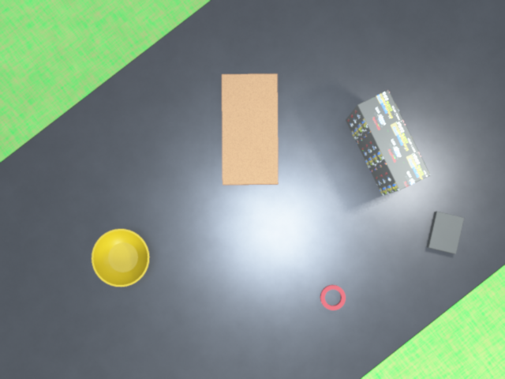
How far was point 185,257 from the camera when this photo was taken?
178.6cm

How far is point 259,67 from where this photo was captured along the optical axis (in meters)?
1.804

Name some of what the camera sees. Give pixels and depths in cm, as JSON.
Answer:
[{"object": "bowl", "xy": [120, 257], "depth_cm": 178.2}]

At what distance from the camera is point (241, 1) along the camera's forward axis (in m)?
1.811

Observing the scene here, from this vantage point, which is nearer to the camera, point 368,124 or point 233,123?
point 368,124

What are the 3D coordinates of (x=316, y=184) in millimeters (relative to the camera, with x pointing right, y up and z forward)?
(124, 10, 1792)

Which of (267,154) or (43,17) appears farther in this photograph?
(43,17)

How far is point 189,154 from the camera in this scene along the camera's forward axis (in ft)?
5.892

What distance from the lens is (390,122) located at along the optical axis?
1.586m

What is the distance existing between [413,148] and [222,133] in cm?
38.4

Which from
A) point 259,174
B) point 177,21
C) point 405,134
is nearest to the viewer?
point 405,134

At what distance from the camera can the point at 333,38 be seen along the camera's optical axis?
1807 millimetres

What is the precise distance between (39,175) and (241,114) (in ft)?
1.356

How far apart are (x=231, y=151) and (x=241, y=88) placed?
0.410ft

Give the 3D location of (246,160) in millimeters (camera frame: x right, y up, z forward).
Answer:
(-11, 55, 1764)

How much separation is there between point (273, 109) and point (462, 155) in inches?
15.00

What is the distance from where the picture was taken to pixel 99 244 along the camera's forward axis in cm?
175.7

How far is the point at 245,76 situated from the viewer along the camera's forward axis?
1772 mm
